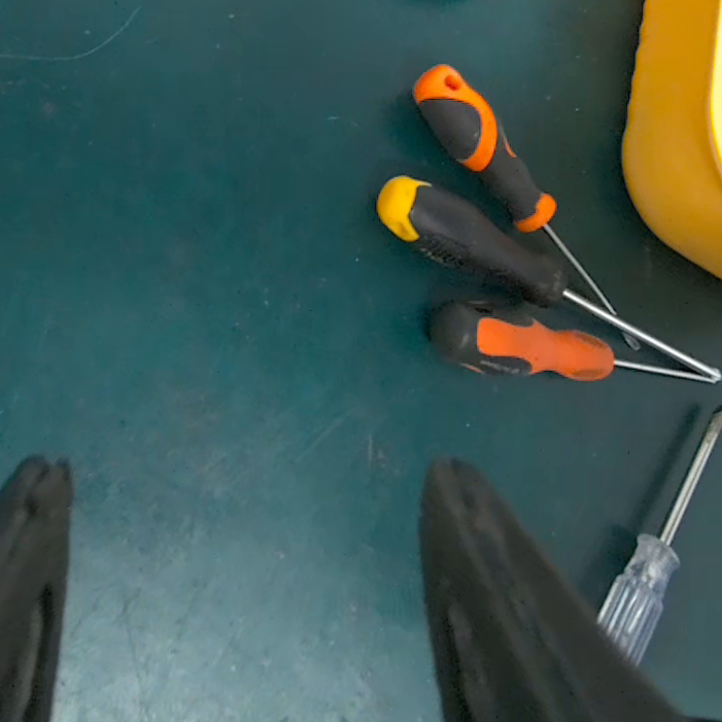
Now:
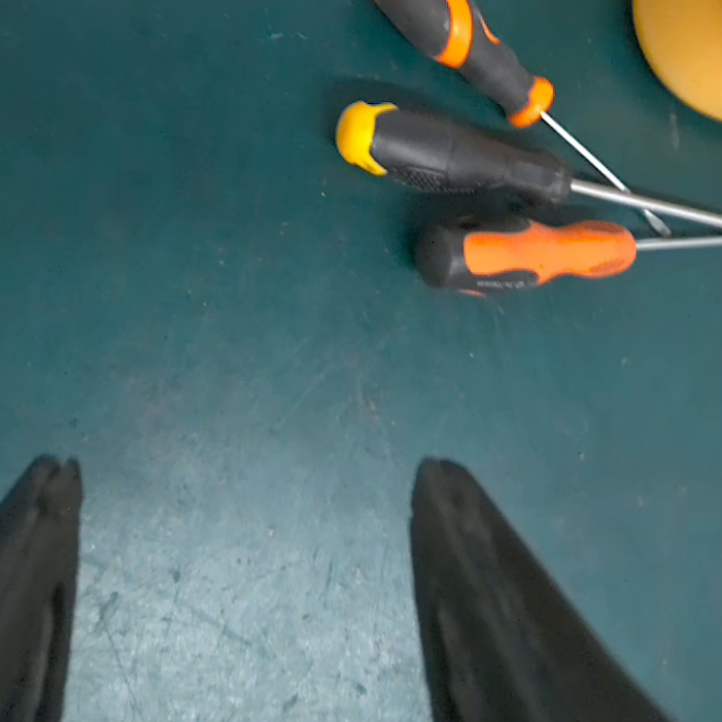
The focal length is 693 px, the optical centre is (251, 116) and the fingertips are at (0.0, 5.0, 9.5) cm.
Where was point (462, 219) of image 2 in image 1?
[476, 303]
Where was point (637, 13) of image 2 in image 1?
[625, 157]
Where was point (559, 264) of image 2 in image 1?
[550, 360]
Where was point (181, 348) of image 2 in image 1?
[223, 373]
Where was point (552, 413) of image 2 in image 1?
[529, 492]
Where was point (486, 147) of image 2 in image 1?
[499, 238]
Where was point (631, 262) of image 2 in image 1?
[608, 373]
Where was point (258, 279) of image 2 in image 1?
[295, 324]
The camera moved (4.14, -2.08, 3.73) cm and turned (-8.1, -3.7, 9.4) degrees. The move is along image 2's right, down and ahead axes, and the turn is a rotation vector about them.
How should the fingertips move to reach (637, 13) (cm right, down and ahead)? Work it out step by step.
Same point in image 1: (625, 157)
Lens distortion: small
With the camera's turn undone = (625, 157) rotated by (8.1, 3.7, -9.4) degrees = (682, -10)
Disparity in x = 682 - 637 = 45 px
Pixels from centre = 682 - 251 = 431 px
Depth = (focal length * move right - pixels from centre * move ahead) / disparity = (693 * 4.14 - 431 * 3.73) / 45 = (2869.02 - 1607.63) / 45 = 1261.39 / 45 = 28.0 cm
Right of the camera ~ 15.6 cm
Down from the camera ~ -3.9 cm
From the fingertips = (right, down, depth) - fingertips = (15.6, -3.9, 28.0) - (0.0, 5.0, 9.5) = (15.6, -8.9, 18.5) cm
Between the fingers? no
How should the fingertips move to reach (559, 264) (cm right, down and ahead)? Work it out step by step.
Same point in image 1: (550, 360)
Lens distortion: small, but non-square pixels can throw off triangulation
Estimated depth ~ 23.9 cm
Right of the camera ~ 10.7 cm
Down from the camera ~ 4.8 cm
From the fingertips = (right, down, depth) - fingertips = (10.7, 4.8, 23.9) - (0.0, 5.0, 9.5) = (10.7, -0.2, 14.4) cm
Between the fingers? no
